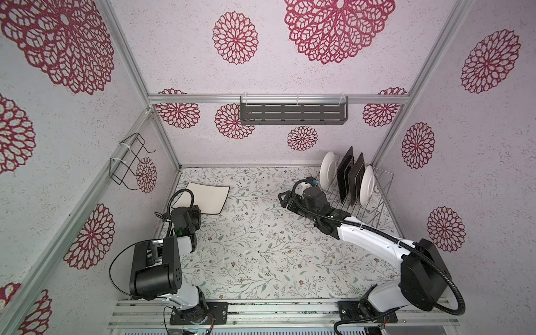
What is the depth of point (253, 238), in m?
0.947
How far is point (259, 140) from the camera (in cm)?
114.5
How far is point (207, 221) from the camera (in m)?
1.001
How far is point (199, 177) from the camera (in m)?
1.177
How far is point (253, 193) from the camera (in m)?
1.113
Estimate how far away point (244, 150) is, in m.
1.195
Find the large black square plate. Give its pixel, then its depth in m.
(346, 163), 0.980 m
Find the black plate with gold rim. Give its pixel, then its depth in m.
(355, 176), 0.932 m
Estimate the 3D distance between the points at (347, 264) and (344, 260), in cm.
1.6
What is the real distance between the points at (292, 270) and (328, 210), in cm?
35.3
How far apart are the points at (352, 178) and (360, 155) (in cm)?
15.3
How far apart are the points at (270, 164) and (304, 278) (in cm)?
68.7
